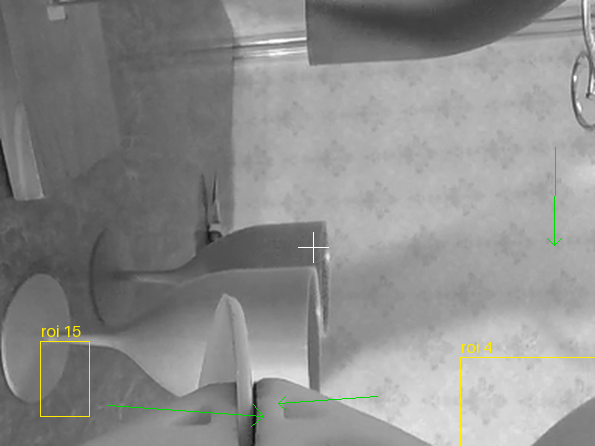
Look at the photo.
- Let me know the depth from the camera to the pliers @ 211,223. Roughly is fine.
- 76 centimeters
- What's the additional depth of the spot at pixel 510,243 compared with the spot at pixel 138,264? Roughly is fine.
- 36 centimeters
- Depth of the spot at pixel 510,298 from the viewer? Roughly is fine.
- 86 centimeters
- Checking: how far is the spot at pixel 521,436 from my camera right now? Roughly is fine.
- 81 centimeters
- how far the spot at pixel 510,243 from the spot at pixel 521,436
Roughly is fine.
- 26 centimeters
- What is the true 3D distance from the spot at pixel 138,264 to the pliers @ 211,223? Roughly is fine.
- 25 centimeters
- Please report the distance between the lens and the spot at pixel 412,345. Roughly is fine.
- 85 centimeters
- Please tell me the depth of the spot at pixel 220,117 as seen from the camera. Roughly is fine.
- 85 centimeters
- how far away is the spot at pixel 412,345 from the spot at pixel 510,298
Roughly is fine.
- 15 centimeters
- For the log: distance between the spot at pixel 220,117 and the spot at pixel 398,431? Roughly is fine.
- 80 centimeters
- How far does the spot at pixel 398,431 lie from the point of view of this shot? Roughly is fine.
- 8 centimeters
